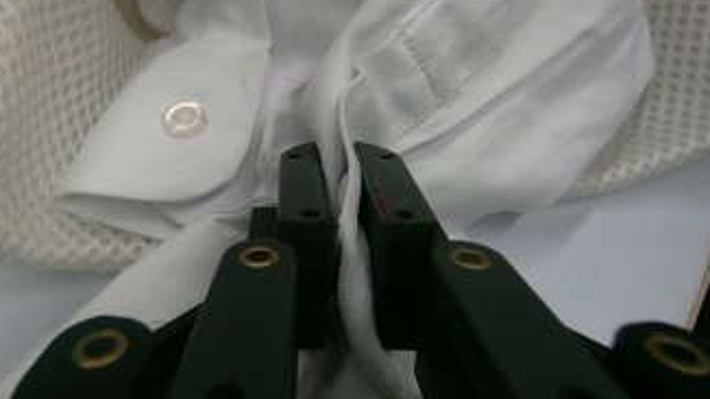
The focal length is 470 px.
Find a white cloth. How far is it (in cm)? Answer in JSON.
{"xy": [464, 59], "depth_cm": 10.4}
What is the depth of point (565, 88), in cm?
10.8
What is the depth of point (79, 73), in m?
0.10
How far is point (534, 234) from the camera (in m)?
0.13
